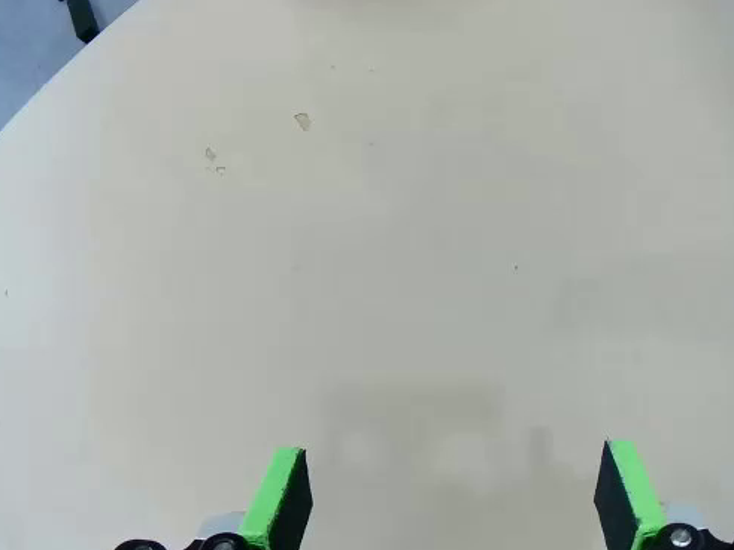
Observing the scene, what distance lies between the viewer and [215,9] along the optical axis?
0.32 m

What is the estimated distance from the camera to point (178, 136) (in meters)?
0.31

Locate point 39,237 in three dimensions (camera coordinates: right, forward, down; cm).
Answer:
(-22.7, 32.7, -2.7)

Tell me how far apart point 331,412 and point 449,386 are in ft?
0.19

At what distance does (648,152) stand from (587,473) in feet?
0.51

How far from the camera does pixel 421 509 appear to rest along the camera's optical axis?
23.4cm

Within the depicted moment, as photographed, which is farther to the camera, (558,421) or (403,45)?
(403,45)

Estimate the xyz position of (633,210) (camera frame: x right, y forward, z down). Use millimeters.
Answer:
(126, 232, -30)

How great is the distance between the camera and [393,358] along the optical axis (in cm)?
25.1

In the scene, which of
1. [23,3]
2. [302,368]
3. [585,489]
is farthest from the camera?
[23,3]

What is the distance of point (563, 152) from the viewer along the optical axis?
246 mm

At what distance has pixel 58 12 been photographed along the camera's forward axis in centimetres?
169.3

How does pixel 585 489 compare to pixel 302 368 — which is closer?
pixel 585 489

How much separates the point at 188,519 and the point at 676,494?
24.8 centimetres

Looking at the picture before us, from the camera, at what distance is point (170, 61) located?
0.32 metres

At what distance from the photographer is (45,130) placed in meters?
0.35

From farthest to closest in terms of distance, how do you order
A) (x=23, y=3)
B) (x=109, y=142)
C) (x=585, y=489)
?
(x=23, y=3) > (x=109, y=142) > (x=585, y=489)

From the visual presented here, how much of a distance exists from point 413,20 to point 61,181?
25.6 centimetres

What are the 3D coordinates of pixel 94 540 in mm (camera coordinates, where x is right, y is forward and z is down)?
(-169, 277, 165)

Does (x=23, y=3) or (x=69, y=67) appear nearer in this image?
(x=69, y=67)

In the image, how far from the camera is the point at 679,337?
0.22 meters

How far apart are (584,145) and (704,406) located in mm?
137

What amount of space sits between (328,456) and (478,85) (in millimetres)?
201
